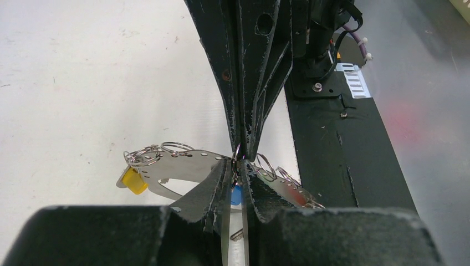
> Tell me the distance from the camera to the yellow tag @ (132, 181).
169 millimeters
> Is the yellow tag @ (132, 181) to the gripper's left or to its right?
left
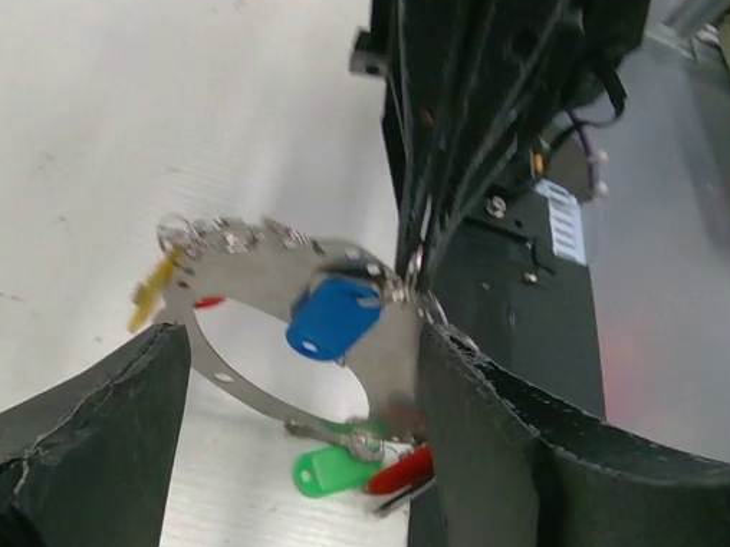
> Tell me the distance from the camera to the blue-tagged key.
216 millimeters
> Is the green tag to the gripper's left or to its right?
right
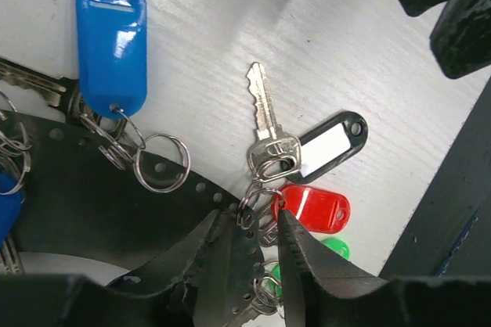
> Tell me the distance from the camera to the red tag.
174 millimeters
> Is the blue-tagged key @ (110, 16) to the gripper's left or to its right?
left
